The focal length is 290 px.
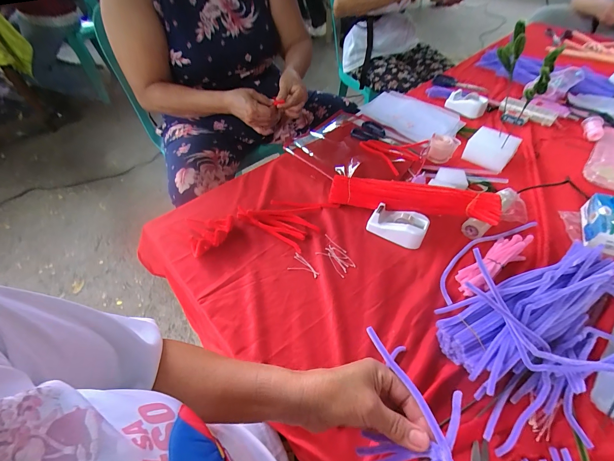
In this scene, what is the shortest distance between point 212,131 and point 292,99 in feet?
1.020

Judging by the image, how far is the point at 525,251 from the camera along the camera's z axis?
0.525 metres

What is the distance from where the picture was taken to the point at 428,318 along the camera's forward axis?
450 millimetres

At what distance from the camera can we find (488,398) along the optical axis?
15.02 inches

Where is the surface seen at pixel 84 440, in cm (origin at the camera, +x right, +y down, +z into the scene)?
(-11.5, 10.8, 15.1)

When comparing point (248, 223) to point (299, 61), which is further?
point (299, 61)

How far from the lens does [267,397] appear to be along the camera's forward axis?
0.893ft

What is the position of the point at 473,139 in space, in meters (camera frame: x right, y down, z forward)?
(0.393, -0.214, 0.693)

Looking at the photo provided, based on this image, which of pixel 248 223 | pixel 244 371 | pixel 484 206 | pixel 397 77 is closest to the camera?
pixel 244 371

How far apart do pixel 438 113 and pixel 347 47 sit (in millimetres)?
620

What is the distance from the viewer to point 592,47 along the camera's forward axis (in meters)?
1.180

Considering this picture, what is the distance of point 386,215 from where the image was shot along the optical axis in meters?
0.555

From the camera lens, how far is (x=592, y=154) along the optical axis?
707 mm

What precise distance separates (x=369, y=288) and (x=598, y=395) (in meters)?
0.313

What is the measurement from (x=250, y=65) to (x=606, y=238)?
846 mm

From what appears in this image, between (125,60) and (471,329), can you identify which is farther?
(125,60)

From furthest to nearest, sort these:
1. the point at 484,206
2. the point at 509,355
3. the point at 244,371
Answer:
1. the point at 484,206
2. the point at 509,355
3. the point at 244,371

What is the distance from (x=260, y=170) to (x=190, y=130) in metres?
0.333

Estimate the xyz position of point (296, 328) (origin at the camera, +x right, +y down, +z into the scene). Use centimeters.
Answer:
(-1.6, 15.1, 45.2)

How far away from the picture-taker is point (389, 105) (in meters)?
0.863

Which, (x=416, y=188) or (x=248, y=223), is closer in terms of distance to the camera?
(x=416, y=188)

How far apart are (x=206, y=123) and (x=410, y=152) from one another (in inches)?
22.65

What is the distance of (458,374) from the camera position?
39.9cm
